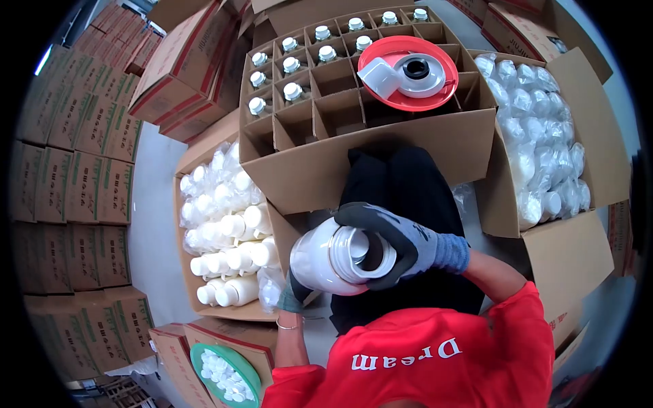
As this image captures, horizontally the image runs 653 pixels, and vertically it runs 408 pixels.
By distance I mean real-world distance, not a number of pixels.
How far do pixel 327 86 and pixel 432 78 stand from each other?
0.34 meters

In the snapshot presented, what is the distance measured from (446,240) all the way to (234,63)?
1353 millimetres

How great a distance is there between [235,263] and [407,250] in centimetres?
65.4

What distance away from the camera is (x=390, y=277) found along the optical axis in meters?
0.24

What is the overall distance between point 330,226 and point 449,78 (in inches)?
16.35

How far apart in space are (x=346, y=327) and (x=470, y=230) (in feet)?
1.90

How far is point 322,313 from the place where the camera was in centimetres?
73.2

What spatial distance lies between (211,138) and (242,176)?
0.49 metres

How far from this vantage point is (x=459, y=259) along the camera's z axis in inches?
9.47

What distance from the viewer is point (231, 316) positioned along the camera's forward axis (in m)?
0.71

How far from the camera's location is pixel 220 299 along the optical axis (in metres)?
0.69

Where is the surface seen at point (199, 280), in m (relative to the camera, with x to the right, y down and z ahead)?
(-0.599, 0.364, 0.795)

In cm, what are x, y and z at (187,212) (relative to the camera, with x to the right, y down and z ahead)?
(-62.5, 4.5, 78.1)

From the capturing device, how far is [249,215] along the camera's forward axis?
2.253ft

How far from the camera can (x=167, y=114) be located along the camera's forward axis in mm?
880

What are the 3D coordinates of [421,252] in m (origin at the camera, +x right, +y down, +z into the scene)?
(0.118, 0.062, 0.238)

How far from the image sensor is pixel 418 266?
0.783 ft

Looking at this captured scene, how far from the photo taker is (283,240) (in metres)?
0.64
